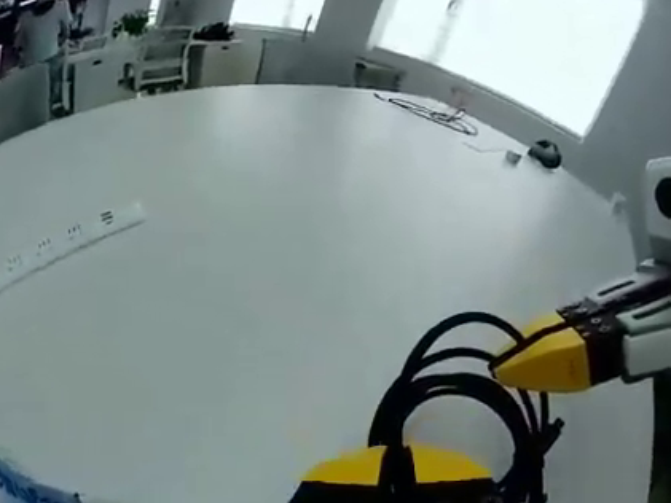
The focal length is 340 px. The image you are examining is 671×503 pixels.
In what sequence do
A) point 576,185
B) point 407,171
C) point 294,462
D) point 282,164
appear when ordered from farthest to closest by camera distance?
1. point 576,185
2. point 407,171
3. point 282,164
4. point 294,462

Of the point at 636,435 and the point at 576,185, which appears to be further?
the point at 576,185

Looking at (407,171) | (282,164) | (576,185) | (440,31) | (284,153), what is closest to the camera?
(282,164)

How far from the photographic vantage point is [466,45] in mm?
1847

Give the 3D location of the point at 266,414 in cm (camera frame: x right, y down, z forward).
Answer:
(-4.6, 9.9, 18.9)

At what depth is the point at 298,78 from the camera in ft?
5.06

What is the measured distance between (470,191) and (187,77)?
299.4 cm

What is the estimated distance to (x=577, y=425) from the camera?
210mm

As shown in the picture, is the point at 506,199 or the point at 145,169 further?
the point at 506,199

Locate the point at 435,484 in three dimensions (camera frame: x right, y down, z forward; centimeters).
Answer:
(2.3, 5.9, 6.7)

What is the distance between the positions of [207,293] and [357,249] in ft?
0.53

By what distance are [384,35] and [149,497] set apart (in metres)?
2.84

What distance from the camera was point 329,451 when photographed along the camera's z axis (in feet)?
0.58

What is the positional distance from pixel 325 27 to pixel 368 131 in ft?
8.10

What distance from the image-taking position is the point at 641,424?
0.696 ft

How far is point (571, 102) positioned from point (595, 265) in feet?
5.37

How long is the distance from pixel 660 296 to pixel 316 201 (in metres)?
0.37

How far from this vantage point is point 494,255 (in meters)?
0.41

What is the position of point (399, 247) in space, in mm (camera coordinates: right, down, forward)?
(71, -5, 370)

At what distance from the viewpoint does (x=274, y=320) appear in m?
0.25

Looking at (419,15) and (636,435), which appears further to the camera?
(419,15)

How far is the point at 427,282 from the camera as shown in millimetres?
329

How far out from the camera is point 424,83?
6.963 ft
